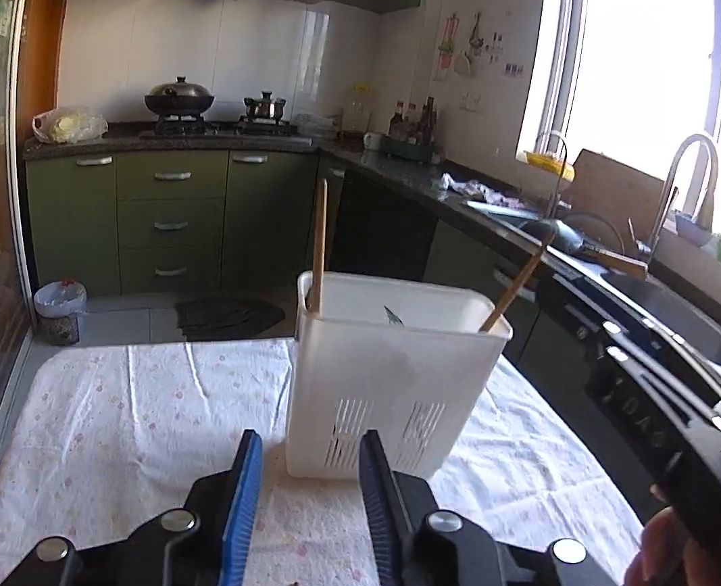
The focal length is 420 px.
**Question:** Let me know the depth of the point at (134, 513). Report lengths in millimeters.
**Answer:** I'd say 242 millimeters.

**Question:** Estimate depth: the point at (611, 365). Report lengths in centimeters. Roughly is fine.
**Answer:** Estimated at 12 centimeters.

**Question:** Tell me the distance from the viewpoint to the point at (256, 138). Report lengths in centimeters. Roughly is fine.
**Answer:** Somewhere near 169 centimeters.

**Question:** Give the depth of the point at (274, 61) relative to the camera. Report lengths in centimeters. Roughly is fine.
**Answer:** 200 centimeters.

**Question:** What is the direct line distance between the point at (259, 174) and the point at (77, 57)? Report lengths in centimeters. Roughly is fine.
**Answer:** They're about 122 centimeters apart.

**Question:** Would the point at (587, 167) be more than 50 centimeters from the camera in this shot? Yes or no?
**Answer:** Yes

